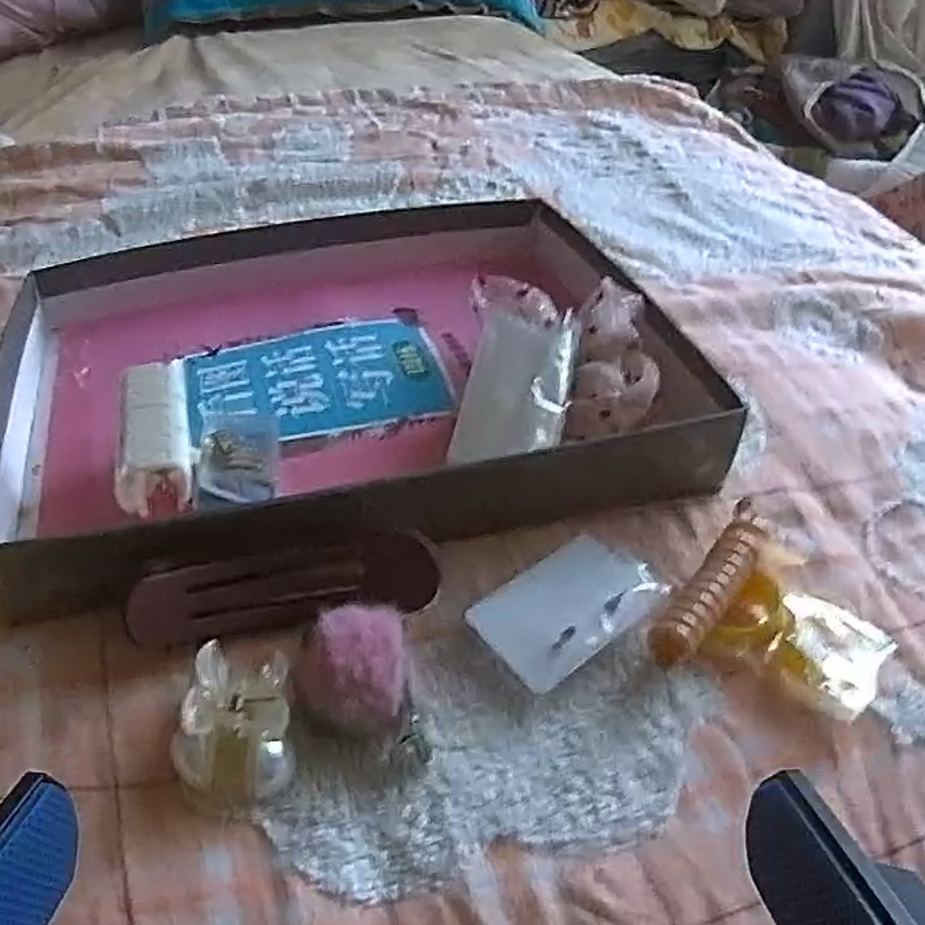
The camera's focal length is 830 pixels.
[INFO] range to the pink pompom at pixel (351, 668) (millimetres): 246
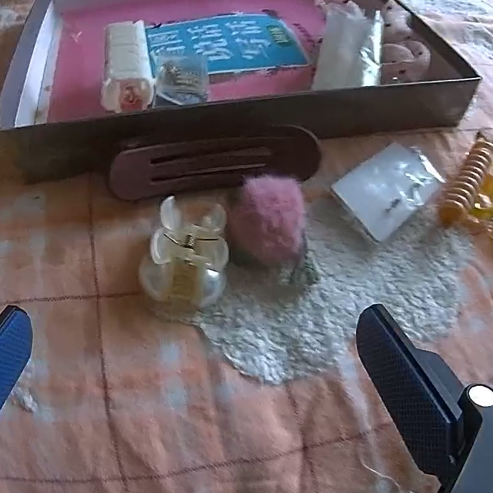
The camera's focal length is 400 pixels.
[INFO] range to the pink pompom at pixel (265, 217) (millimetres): 169
